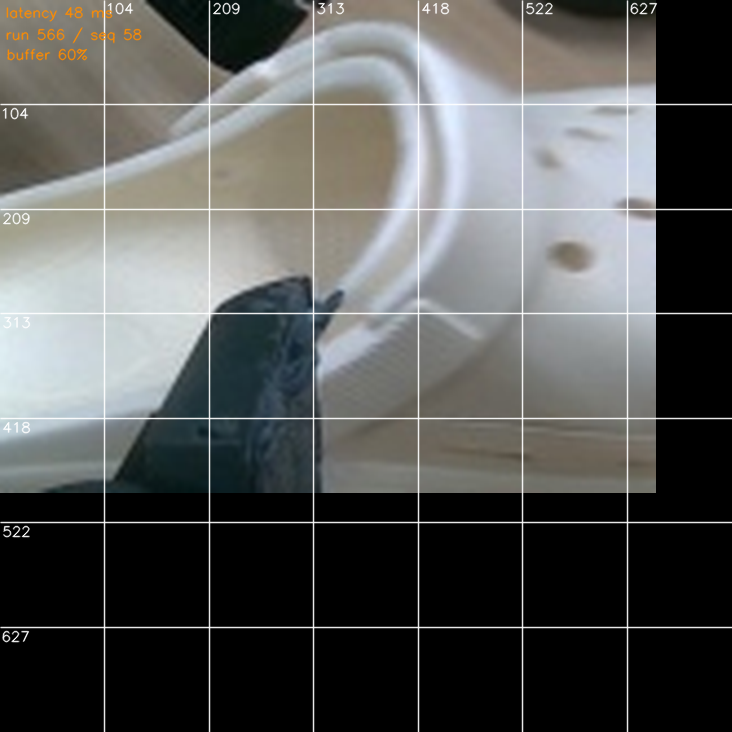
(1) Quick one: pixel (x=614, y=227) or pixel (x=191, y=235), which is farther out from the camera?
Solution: pixel (x=191, y=235)
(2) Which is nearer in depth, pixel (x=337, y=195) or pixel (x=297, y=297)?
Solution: pixel (x=297, y=297)
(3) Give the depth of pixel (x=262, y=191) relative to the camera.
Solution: 22.0 cm
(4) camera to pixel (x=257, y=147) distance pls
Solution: 21.4 cm
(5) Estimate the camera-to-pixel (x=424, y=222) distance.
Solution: 16.2 cm
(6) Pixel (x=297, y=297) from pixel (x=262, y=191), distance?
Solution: 11.9 cm
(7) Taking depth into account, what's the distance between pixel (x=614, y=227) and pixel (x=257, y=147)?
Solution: 8.0 cm
